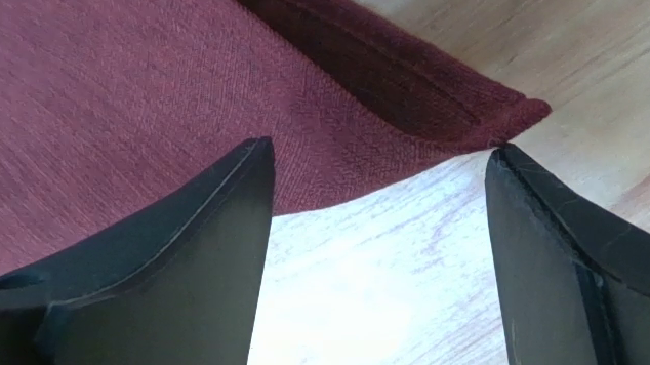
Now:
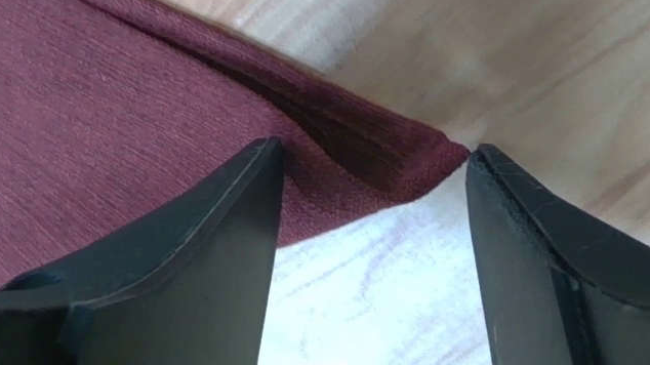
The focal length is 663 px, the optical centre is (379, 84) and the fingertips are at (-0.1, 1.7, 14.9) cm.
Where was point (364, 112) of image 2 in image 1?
[453, 70]
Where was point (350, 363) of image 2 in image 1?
[412, 314]
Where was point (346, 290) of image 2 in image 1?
[415, 243]
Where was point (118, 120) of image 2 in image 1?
[190, 72]
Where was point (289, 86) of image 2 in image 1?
[384, 41]
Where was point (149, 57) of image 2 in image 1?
[219, 13]
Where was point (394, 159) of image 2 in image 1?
[471, 116]
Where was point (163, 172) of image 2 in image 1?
[235, 125]
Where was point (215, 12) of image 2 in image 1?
out of view
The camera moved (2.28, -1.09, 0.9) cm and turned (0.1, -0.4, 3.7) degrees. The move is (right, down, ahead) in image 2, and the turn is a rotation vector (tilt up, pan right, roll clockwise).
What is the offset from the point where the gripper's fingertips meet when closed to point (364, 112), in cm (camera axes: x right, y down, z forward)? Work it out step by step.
Match in image 1: (453, 70)
Lens distortion: small
Without the rotation = (453, 70) rotated by (-0.1, 0.4, -3.7) degrees = (457, 66)
Shift in x = 457 - 364 = 93 px
Pixels from centre = 457 - 379 = 78 px
Depth = (focal length * move right - pixels from centre * move ahead) / shift = (663 * 2.28 - 78 * 0.9) / 93 = (1511.64 - 70.2) / 93 = 1441.44 / 93 = 15.5 cm
Right of the camera = (x - centre x) * depth / focal length = (364 - 379) * 15.5 / 663 = -0.4 cm
Down from the camera = (y - centre y) * depth / focal length = (112 - 84) * 15.5 / 663 = 0.7 cm
From the fingertips = (right, down, depth) - fingertips = (-0.4, 0.7, 15.5) - (-0.1, 1.7, 14.9) = (-0.3, -1.0, 0.6) cm
Is that point where the fingertips would close? maybe
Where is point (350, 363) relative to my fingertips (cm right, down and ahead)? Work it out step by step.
Match in image 1: (412, 314)
Lens distortion: small
Without the rotation = (412, 314) rotated by (-0.1, 0.4, -3.7) degrees = (431, 313)
Shift in x = 431 - 350 = 81 px
Pixels from centre = 431 - 379 = 52 px
Depth = (focal length * move right - pixels from centre * move ahead) / shift = (663 * 2.28 - 52 * 0.9) / 81 = (1511.64 - 46.8) / 81 = 1464.84 / 81 = 18.1 cm
Right of the camera = (x - centre x) * depth / focal length = (350 - 379) * 18.1 / 663 = -0.8 cm
Down from the camera = (y - centre y) * depth / focal length = (363 - 84) * 18.1 / 663 = 7.6 cm
From the fingertips = (right, down, depth) - fingertips = (-0.8, 7.6, 18.1) - (-0.1, 1.7, 14.9) = (-0.7, 5.9, 3.2) cm
Is that point where the fingertips would close? no
